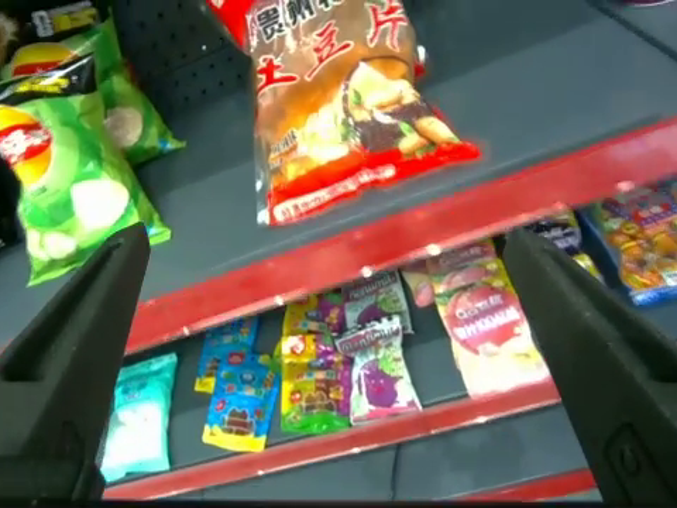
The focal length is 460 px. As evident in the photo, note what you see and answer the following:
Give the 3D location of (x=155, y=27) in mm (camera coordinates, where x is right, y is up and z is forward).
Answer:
(-204, 253, 508)

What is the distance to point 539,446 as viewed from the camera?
3.161ft

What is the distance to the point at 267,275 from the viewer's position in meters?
0.376

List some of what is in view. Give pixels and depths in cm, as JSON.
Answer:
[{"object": "red potato-chip bag", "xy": [339, 98], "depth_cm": 36.7}]

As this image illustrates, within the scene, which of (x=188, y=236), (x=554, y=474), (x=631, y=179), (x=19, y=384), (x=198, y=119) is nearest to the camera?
(x=19, y=384)

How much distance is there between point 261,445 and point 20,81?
573 millimetres

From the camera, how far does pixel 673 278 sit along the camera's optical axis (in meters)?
0.667

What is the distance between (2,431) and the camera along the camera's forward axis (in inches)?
2.47

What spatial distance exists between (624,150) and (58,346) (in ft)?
1.254

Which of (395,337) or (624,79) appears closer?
(624,79)

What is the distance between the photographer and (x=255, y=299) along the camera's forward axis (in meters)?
0.386

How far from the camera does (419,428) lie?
696 mm

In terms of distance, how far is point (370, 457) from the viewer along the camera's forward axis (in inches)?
40.10

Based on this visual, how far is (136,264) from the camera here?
0.110 meters

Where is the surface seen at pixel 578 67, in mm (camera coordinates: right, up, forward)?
(197, 154, 407)

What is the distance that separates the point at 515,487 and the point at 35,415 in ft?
3.427

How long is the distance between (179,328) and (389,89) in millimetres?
262

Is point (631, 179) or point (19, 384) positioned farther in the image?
point (631, 179)
